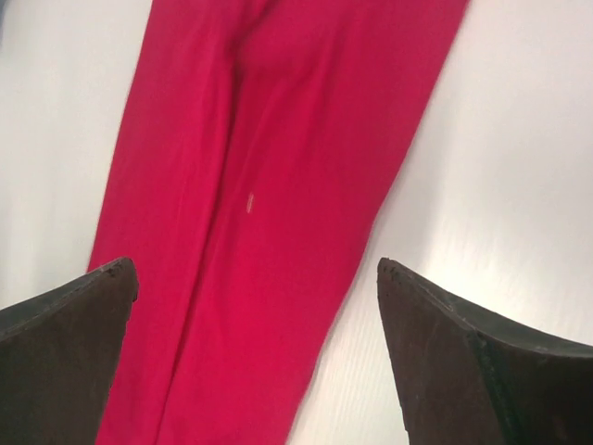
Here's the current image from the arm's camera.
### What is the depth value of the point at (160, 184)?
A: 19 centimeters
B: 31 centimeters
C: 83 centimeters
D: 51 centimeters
B

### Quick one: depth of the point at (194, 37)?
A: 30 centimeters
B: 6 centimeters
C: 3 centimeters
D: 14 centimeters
A

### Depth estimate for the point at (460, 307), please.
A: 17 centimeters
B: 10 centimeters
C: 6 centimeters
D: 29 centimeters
B

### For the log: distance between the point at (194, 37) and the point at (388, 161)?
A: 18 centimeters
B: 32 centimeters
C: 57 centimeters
A

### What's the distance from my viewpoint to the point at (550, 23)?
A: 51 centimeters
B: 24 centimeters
B

